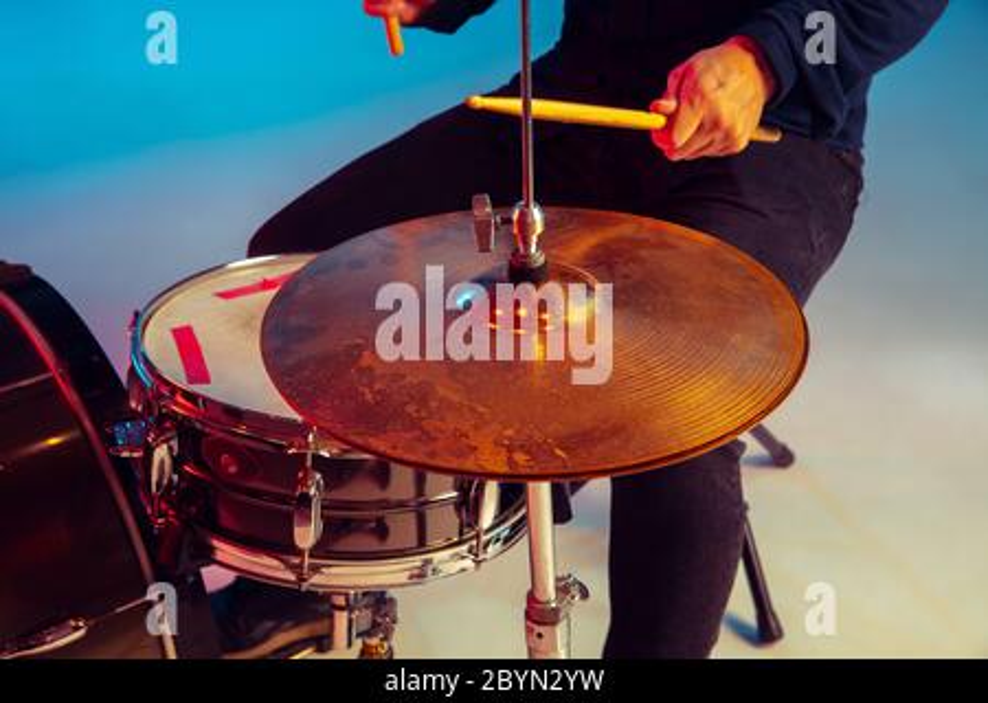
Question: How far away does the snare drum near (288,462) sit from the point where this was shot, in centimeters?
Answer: It's about 127.7 centimeters away.

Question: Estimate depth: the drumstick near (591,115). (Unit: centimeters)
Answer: The depth is 118.3 centimeters.

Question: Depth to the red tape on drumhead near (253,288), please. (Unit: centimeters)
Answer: Close to 146.2 centimeters.

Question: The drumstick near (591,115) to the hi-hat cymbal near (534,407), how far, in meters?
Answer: roughly 0.234 meters

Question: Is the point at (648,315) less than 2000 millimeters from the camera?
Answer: Yes.

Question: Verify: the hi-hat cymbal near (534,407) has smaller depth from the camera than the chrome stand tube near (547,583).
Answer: Yes.

